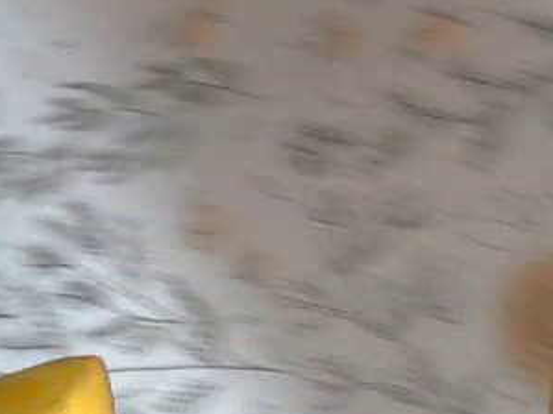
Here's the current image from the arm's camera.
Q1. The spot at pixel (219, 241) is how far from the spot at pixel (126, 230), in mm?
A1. approx. 30 mm

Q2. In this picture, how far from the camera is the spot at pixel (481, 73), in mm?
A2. approx. 206 mm

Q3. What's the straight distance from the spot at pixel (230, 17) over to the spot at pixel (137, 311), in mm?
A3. approx. 95 mm

